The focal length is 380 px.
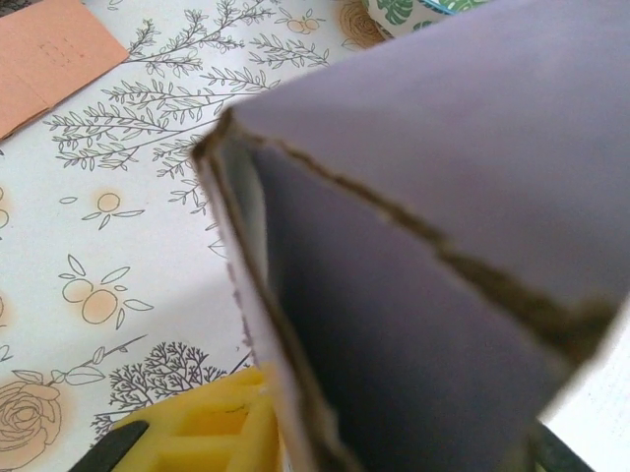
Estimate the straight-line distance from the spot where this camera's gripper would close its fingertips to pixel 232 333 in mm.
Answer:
67

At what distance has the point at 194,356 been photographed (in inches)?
5.66

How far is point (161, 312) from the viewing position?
14.6 centimetres

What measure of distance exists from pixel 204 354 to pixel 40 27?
0.504 ft

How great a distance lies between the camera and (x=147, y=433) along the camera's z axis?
0.200 feet

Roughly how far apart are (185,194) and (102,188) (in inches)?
1.28

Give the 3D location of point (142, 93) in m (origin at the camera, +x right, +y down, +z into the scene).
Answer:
(-0.082, -0.066, 0.176)

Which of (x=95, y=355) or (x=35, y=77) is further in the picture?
(x=35, y=77)

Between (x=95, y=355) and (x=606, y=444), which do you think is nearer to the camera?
(x=95, y=355)

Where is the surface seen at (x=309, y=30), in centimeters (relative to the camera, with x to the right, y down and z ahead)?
(-0.5, -11.7, 21.7)

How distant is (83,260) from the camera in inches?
5.72

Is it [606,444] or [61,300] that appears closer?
[61,300]

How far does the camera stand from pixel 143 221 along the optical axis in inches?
6.15

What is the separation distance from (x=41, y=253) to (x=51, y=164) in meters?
0.038

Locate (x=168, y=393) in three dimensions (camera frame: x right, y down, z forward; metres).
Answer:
(-0.054, 0.057, 0.137)

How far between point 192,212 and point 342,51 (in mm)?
130

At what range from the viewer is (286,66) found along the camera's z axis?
0.670 feet

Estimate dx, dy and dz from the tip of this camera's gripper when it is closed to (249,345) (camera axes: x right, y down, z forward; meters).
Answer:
(-0.029, 0.008, 0.056)

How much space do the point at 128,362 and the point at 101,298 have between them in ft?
0.085

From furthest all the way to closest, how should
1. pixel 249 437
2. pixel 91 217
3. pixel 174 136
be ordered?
pixel 174 136 → pixel 91 217 → pixel 249 437

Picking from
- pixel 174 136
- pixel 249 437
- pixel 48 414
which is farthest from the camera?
pixel 174 136

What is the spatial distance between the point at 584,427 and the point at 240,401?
0.181 metres

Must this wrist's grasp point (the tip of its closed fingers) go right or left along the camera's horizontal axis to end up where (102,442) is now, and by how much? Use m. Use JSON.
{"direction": "left", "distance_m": 0.035}

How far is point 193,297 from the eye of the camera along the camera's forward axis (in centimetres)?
15.1

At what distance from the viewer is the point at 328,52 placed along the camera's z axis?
0.215 meters

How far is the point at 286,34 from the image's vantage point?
0.212m

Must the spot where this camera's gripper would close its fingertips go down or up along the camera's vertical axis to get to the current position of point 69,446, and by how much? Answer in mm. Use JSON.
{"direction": "down", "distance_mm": 35}
